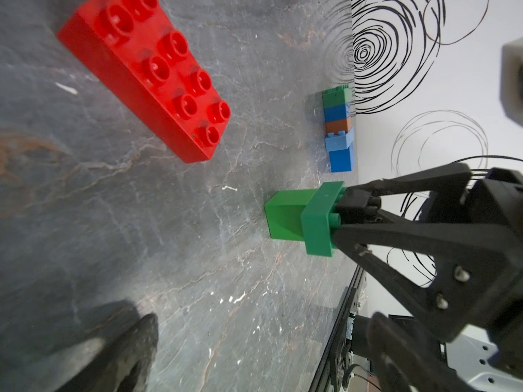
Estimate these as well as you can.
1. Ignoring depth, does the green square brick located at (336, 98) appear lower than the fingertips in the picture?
no
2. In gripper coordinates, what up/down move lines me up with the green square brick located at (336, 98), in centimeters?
6.5 cm up
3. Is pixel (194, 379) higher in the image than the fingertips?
no
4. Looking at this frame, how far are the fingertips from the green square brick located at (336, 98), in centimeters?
31.7 cm
